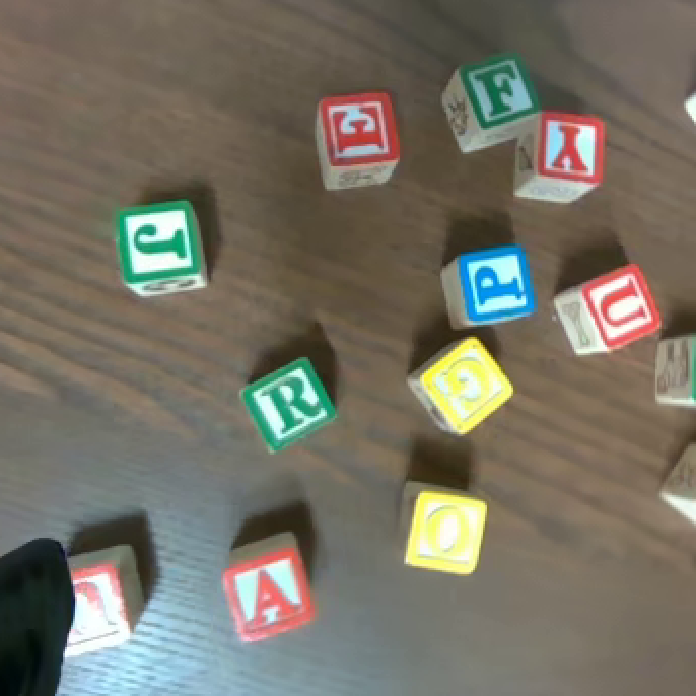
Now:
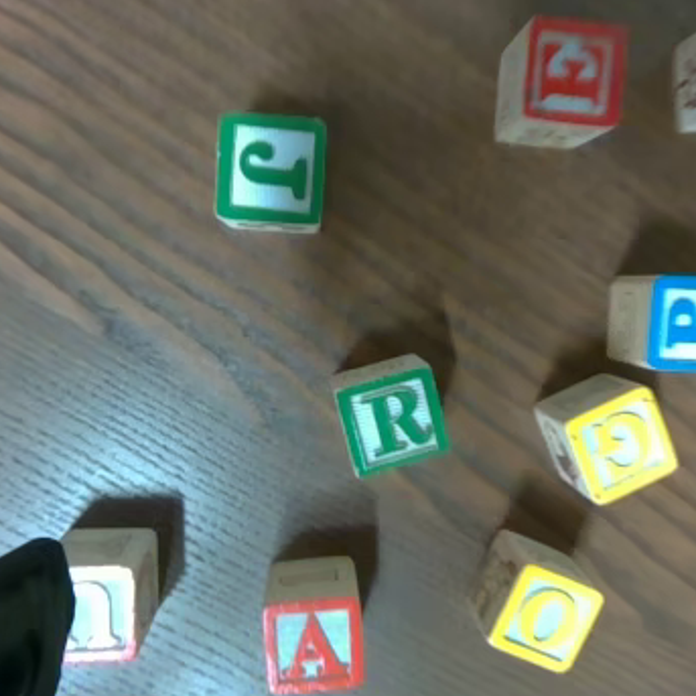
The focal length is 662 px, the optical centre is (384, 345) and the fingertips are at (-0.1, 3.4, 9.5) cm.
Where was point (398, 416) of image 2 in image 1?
[292, 400]
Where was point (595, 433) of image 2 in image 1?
[444, 380]
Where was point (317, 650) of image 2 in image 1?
[272, 597]
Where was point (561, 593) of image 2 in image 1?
[452, 509]
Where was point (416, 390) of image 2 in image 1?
[301, 377]
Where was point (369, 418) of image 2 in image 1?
[270, 405]
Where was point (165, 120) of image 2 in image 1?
[77, 230]
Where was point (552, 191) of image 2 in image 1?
[378, 216]
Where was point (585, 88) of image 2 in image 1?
[370, 137]
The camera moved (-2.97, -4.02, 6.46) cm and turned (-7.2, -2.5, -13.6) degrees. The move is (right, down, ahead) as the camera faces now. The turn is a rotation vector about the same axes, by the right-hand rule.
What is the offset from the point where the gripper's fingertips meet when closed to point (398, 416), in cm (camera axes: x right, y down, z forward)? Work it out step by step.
Same point in image 1: (292, 400)
Lens distortion: small
With the camera's turn undone = (292, 400) rotated by (7.2, 2.5, 13.6) degrees = (321, 298)
Shift in y = 298 - 416 = -118 px
Pixels from centre = 298 - 345 = -47 px
Depth = (focal length * move down - pixels from centre * move ahead) / shift = (662 * (-4.02) - (-47) * 6.46) / (-118) = (-2661.24 - (-303.62)) / (-118) = -2357.62 / (-118) = 20.0 cm
Right of the camera = (x - centre x) * depth / focal length = (398 - 384) * 20.0 / 662 = 0.4 cm
Down from the camera = (y - centre y) * depth / focal length = (416 - 345) * 20.0 / 662 = 2.1 cm
From the fingertips = (right, down, depth) - fingertips = (0.4, 2.1, 20.0) - (-0.1, 3.4, 9.5) = (0.5, -1.3, 10.5) cm
Between the fingers? no
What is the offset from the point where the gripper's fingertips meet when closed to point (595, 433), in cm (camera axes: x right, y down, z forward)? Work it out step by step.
Same point in image 1: (444, 380)
Lens distortion: small
With the camera's turn undone = (444, 380) rotated by (7.2, 2.5, 13.6) degrees = (473, 314)
Shift in x = 473 - 595 = -122 px
Pixels from centre = 473 - 384 = 89 px
Depth = (focal length * move right - pixels from centre * move ahead) / shift = (662 * (-2.97) - 89 * 6.46) / (-122) = (-1966.14 - 574.94) / (-122) = -2541.08 / (-122) = 20.8 cm
Right of the camera = (x - centre x) * depth / focal length = (595 - 384) * 20.8 / 662 = 6.6 cm
Down from the camera = (y - centre y) * depth / focal length = (433 - 345) * 20.8 / 662 = 2.8 cm
From the fingertips = (right, down, depth) - fingertips = (6.6, 2.8, 20.8) - (-0.1, 3.4, 9.5) = (6.7, -0.6, 11.3) cm
Between the fingers? no
